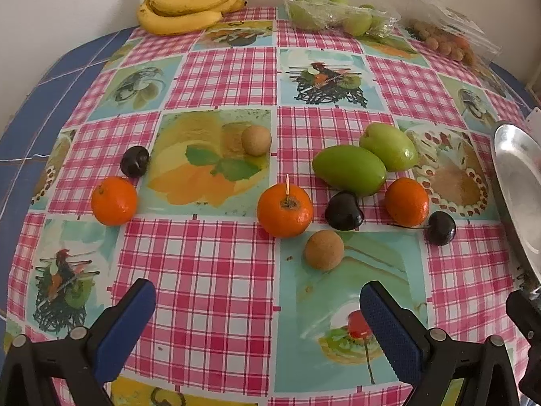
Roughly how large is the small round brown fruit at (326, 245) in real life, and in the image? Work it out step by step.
True size ≈ 2.7 cm
Edges: (313, 268), (335, 232)
Apparent size = √((335 - 313)² + (268 - 232)²) = 42 px
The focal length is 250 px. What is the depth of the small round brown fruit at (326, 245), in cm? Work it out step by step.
Depth = focal length × true size / apparent size = 250 × 2.7 / 42 = 16.1 cm
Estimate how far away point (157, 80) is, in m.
0.268
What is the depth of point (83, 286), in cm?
16.2
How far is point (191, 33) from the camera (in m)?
0.328
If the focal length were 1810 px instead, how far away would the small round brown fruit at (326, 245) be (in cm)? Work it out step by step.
Depth = focal length × true size / apparent size = 1810 × 2.7 / 42 = 116.4 cm
